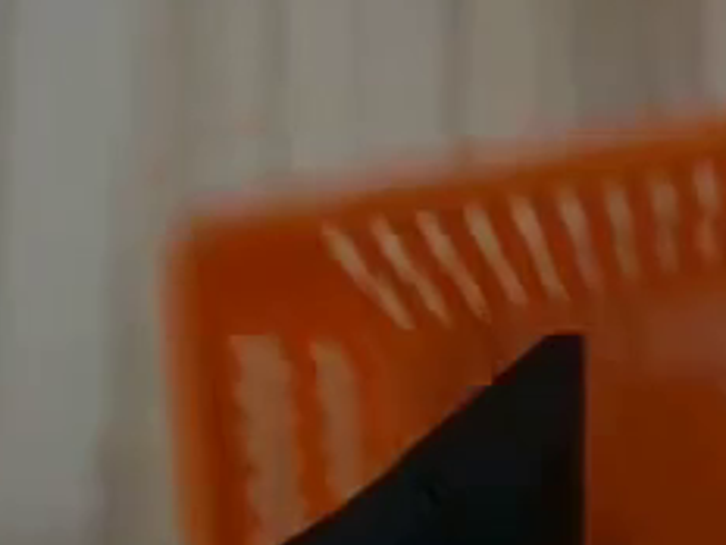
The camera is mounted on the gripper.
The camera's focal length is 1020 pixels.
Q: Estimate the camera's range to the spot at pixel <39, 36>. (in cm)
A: 22.8
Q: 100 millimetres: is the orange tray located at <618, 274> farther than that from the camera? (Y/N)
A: Y
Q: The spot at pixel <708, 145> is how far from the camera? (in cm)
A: 13.8
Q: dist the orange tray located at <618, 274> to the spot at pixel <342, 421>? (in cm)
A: 5.7
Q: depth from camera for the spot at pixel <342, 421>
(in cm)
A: 19.3
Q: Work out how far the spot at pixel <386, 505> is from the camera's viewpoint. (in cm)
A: 6.9
